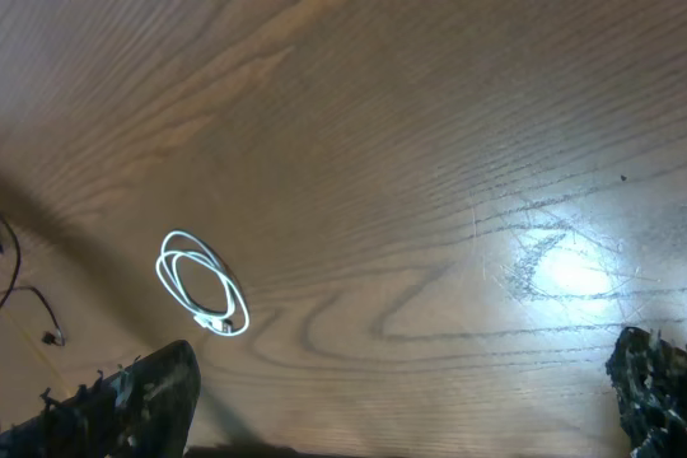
Depth-wise, along the approach, the white coil lies in front of the fingers by 31.3 cm.
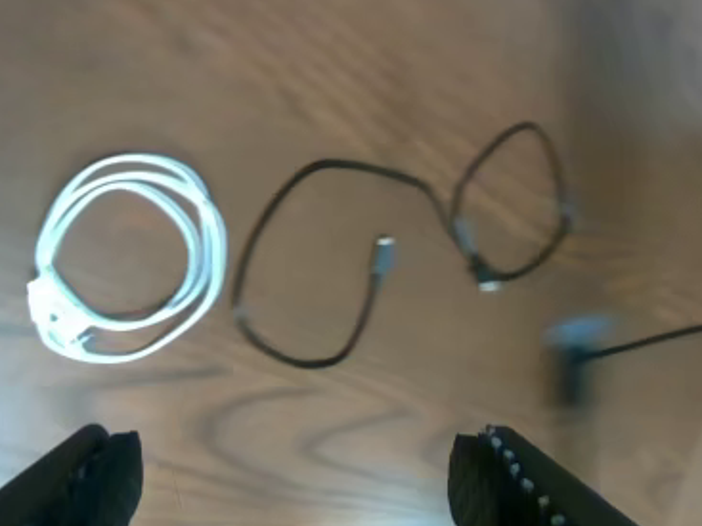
Depth-wise, along the approach, the white coil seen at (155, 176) lies in front of the fingers by 28.2 cm.
